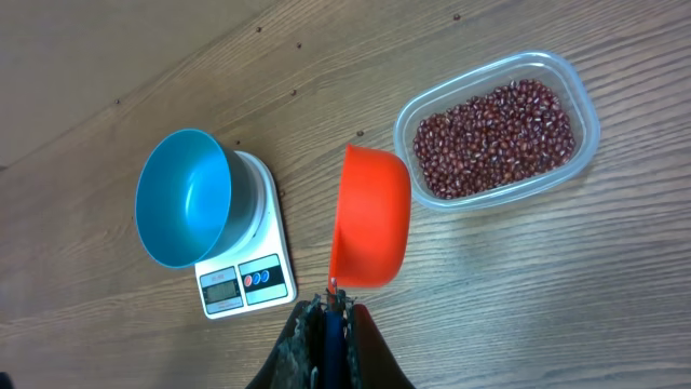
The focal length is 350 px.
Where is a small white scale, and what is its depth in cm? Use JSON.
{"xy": [245, 281], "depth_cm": 46.0}
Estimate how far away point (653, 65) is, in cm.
31.2
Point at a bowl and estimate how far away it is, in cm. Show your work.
Location: (541, 65)
Opposite edges: (472, 71), (521, 198)
Apparent size = √((521 − 472)² + (198 − 71)²) = 136 px
Real size ≈ 12.0 cm
Depth = focal length × real size / apparent size = 350 × 12.0 / 136 = 30.9 cm
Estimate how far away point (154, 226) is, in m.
0.458
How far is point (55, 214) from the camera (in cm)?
73.0
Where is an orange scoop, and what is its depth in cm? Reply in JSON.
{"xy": [370, 264], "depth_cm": 11.0}
